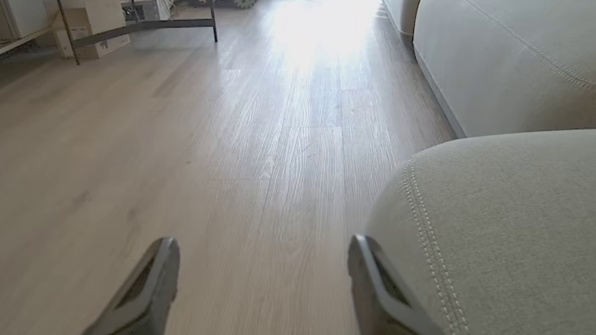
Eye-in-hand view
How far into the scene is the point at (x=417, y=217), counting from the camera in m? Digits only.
0.38

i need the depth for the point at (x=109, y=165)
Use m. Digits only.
1.19

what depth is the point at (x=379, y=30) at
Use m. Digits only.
2.25

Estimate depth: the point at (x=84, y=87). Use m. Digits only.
1.81

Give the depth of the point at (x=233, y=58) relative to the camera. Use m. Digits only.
2.01

